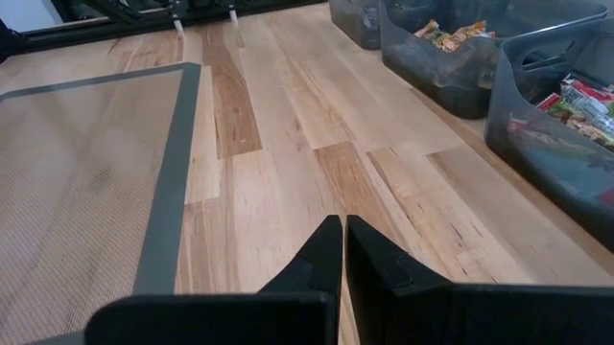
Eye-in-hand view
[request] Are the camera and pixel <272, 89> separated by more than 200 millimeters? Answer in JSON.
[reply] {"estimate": true}
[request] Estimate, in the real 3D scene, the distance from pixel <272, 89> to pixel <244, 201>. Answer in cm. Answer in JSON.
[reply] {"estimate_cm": 18.7}
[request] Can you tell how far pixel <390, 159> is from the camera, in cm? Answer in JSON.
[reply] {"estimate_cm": 27.5}
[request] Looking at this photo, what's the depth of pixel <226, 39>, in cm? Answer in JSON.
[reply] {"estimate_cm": 53.9}
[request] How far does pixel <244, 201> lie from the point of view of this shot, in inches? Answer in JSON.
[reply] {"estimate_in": 9.9}
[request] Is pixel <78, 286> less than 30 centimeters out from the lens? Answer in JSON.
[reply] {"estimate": true}
